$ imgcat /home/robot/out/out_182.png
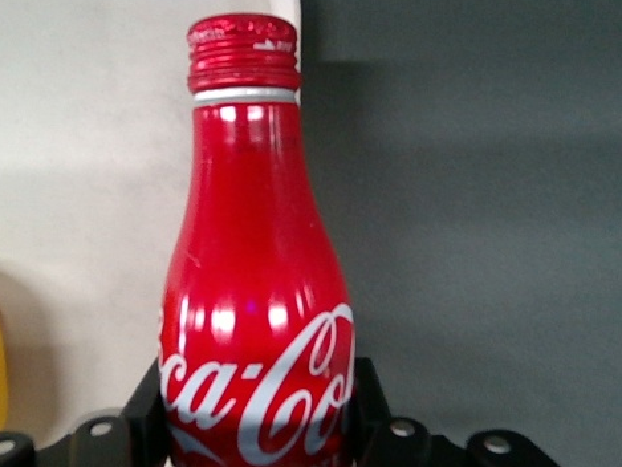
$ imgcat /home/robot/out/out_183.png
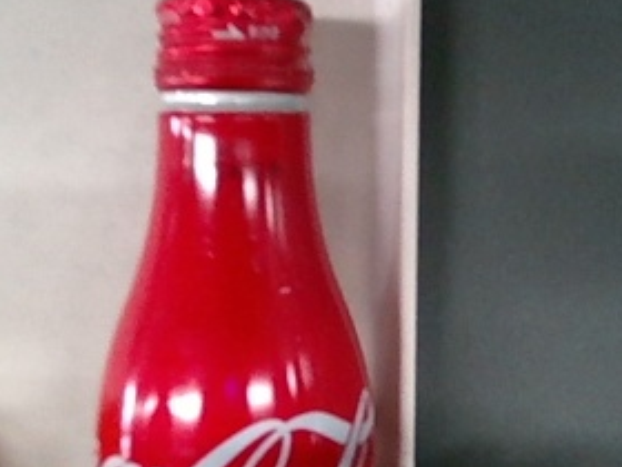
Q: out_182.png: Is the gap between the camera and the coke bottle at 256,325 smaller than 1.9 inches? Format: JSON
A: {"answer": false}
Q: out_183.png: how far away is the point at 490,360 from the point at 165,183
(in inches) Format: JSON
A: {"answer_in": 3.3}
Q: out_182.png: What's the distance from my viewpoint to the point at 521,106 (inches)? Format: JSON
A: {"answer_in": 7.2}
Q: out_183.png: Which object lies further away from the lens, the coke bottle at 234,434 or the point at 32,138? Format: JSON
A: {"answer": "point at 32,138"}
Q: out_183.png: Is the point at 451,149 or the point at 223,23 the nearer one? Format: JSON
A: {"answer": "point at 223,23"}
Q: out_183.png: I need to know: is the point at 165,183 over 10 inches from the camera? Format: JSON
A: {"answer": false}
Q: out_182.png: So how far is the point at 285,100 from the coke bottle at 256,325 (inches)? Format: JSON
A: {"answer_in": 2.1}
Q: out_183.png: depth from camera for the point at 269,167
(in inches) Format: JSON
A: {"answer_in": 5.7}
